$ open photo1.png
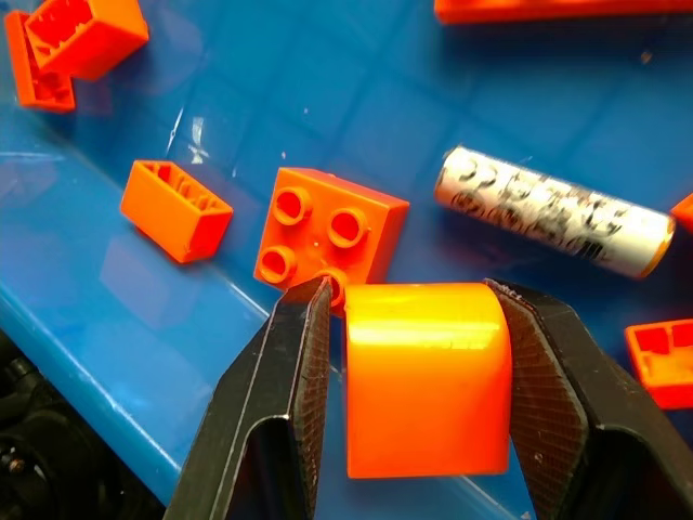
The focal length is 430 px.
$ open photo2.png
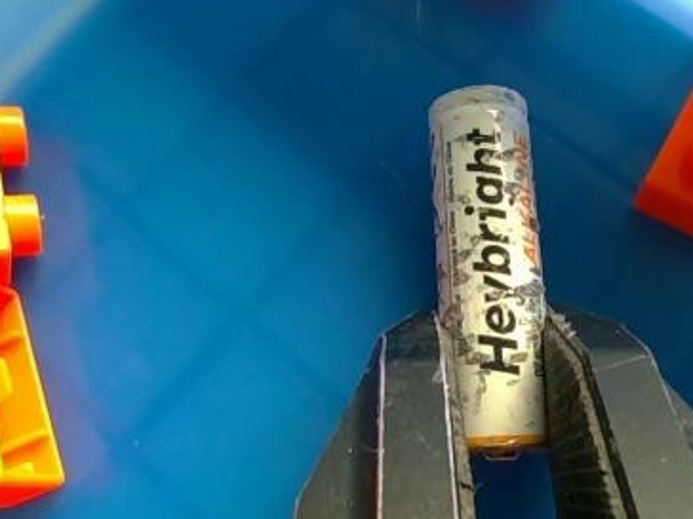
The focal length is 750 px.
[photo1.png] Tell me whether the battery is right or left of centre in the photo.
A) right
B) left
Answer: A)
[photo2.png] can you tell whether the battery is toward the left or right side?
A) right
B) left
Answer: A)
